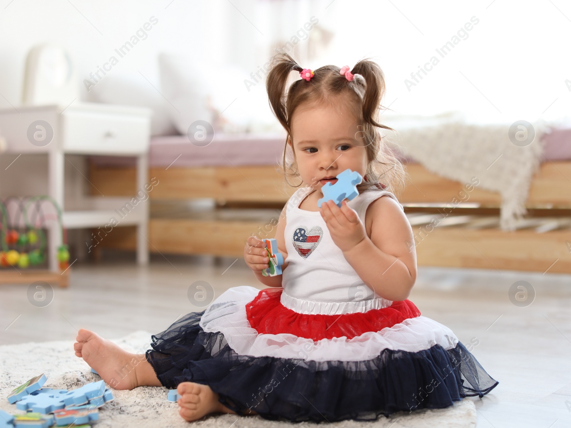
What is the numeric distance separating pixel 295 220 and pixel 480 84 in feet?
7.34

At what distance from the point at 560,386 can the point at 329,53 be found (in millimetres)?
2693

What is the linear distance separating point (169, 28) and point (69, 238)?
4.10 feet

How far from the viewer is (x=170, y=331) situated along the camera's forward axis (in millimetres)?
928

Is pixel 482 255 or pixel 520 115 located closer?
pixel 482 255

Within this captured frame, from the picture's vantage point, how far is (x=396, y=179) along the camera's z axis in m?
1.07

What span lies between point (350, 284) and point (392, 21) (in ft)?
8.42

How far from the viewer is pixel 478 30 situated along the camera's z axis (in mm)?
2853

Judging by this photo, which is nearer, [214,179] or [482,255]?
[482,255]

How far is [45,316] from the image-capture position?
1.45 meters

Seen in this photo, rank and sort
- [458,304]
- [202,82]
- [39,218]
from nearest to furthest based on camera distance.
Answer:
[458,304]
[39,218]
[202,82]

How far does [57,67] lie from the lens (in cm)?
231

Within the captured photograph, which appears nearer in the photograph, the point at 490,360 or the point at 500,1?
the point at 490,360

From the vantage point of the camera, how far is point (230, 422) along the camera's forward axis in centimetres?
76

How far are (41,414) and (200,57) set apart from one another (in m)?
2.91

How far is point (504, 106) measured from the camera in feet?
9.22

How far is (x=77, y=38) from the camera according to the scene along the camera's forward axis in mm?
2542

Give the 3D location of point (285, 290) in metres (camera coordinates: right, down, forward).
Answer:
(0.00, 0.12, 0.94)

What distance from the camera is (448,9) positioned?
9.70 ft

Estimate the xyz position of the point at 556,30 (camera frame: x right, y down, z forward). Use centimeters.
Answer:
(124, -84, 270)

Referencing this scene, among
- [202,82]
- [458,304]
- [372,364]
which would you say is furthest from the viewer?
[202,82]

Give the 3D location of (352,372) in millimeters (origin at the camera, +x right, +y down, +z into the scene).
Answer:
(87, 207, 765)

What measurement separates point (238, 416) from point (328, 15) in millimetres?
2943
